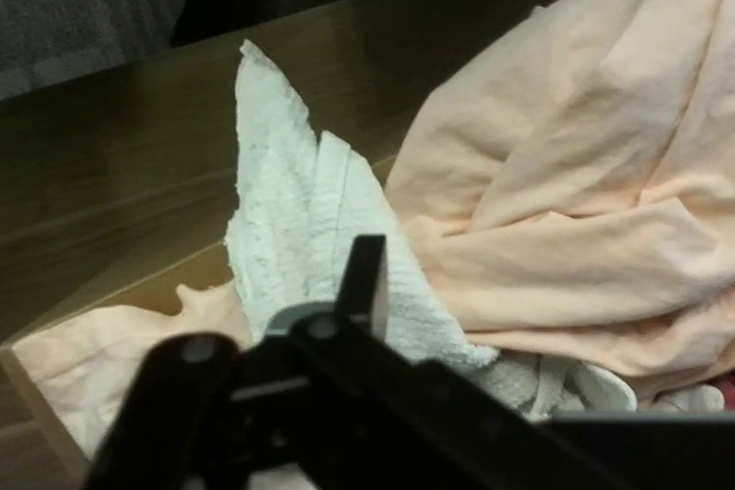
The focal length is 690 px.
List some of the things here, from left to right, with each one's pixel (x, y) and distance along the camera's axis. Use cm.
- peach cloth: [85, 364]; 32.0 cm
- white towel: [304, 198]; 32.2 cm

